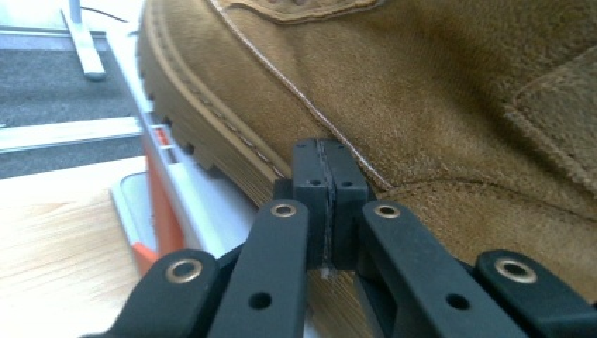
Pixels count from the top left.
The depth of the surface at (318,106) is 129 millimeters.
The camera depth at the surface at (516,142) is 102 millimeters.
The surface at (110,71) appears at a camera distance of 1229 millimeters.
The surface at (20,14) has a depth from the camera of 1201 millimeters.
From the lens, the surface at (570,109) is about 92 millimeters away.
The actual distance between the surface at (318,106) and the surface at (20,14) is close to 1645 millimeters.
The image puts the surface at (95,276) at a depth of 249 millimeters.
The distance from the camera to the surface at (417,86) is 119 millimeters.
